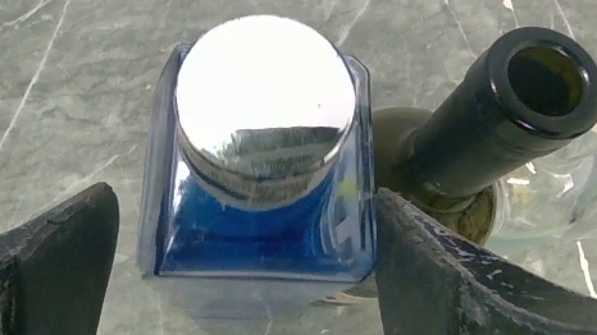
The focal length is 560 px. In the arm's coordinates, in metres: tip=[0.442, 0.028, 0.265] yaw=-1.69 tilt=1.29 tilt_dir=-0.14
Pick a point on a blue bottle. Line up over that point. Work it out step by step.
Blue bottle: at (256, 234)
Where the gripper would land: (242, 197)
Error right in the image ~ 0.003 m
Error up in the image ~ -0.014 m
Image right, in the arm's axes = (cos(yaw), sin(yaw)) = (cos(-1.69), sin(-1.69)) = (-0.119, -0.993)
Image up, in the arm's axes = (-sin(yaw), cos(yaw)) = (0.993, -0.119)
Move = error right * image right + error up * image up = 0.003 * (-0.119, -0.993) + (-0.014) * (0.993, -0.119) = (-0.014, -0.001) m
Target = tip + move = (0.442, 0.028) + (-0.014, -0.001) = (0.428, 0.027) m
Length of the move = sqrt((-0.014)**2 + (-0.001)**2) = 0.014 m
Lined up already (within 0.02 m)? 0.014 < 0.02, so yes
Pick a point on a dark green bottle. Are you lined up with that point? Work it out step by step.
Dark green bottle: at (520, 106)
Where the gripper would land: (242, 197)
Error right in the image ~ 0.062 m
Error up in the image ~ 0.013 m
Image right, in the arm's axes = (cos(yaw), sin(yaw)) = (cos(-1.69), sin(-1.69)) = (-0.119, -0.993)
Image up, in the arm's axes = (-sin(yaw), cos(yaw)) = (0.993, -0.119)
Move = error right * image right + error up * image up = 0.062 * (-0.119, -0.993) + 0.013 * (0.993, -0.119) = (0.006, -0.063) m
Target = tip + move = (0.442, 0.028) + (0.006, -0.063) = (0.448, -0.035) m
Length of the move = sqrt(0.006**2 + (-0.063)**2) = 0.063 m
Lined up (within 0.02 m)? 0.063 >= 0.02, so no
